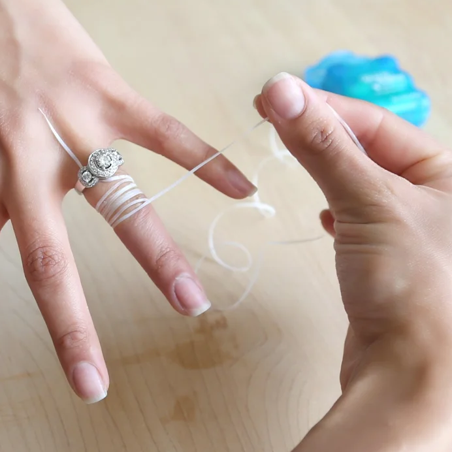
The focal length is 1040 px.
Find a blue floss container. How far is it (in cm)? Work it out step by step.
Location: (371, 83)
Opposite edges: (313, 65), (430, 104)
Apparent size = sqrt((430 - 313)**2 + (104 - 65)**2) = 123 px
Real size ~ 5.1 cm
Depth = focal length * real size / apparent size = 1040 * 5.1 / 123 = 43.1 cm
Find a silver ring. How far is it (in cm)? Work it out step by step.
Location: (98, 168)
Opposite edges: (75, 188), (118, 152)
Apparent size = sqrt((118 - 75)**2 + (188 - 152)**2) = 56 px
Real size ~ 1.9 cm
Depth = focal length * real size / apparent size = 1040 * 1.9 / 56 = 35.3 cm
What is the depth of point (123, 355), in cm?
34.7
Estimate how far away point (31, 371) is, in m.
0.343
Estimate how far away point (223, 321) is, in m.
0.357
